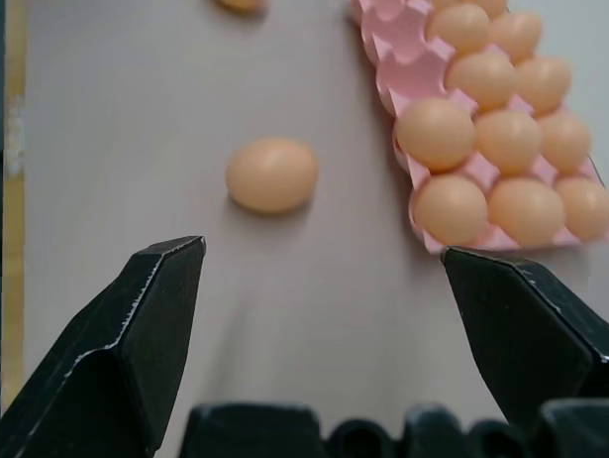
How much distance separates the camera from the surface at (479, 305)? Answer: Estimated at 8.7 cm.
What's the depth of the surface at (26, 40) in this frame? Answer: The depth is 22.7 cm.
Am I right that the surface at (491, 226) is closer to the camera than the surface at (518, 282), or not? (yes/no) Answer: No
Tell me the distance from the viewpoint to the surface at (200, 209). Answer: The depth is 20.5 cm.
